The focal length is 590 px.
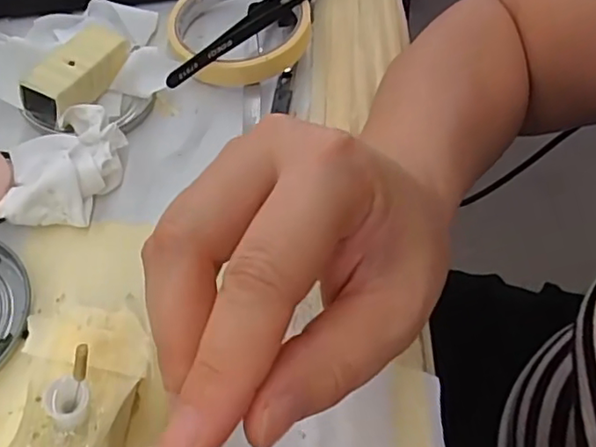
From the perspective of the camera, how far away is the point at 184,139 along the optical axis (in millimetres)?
328

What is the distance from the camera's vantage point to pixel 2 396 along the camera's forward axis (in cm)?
23.7

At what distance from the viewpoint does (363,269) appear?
0.171 m

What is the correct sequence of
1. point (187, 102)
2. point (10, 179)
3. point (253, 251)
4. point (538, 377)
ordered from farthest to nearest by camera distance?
point (538, 377)
point (187, 102)
point (10, 179)
point (253, 251)

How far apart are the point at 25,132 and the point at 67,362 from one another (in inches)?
6.00

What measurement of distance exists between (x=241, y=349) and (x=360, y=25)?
1.004 feet

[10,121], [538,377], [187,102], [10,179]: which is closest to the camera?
[10,179]

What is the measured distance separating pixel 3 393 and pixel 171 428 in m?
0.141

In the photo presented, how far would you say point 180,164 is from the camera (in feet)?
1.045

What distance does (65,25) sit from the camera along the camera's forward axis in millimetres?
355

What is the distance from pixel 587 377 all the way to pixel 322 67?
0.214m

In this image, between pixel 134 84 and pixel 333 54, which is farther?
pixel 333 54

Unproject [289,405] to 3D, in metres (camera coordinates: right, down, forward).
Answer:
(-0.002, 0.041, 0.141)

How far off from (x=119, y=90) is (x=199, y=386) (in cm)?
24.5

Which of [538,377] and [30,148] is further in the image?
[538,377]

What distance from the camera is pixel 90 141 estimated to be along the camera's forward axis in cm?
29.4

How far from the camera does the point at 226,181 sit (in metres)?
0.158

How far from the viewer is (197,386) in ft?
0.441

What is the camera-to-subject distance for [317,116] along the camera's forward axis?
0.347m

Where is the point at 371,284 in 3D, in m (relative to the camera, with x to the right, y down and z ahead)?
(0.020, 0.017, 0.170)

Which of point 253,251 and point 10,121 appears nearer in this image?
point 253,251

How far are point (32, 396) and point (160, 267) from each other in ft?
0.330

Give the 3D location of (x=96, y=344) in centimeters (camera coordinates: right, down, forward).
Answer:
(-7.6, 4.6, 22.1)
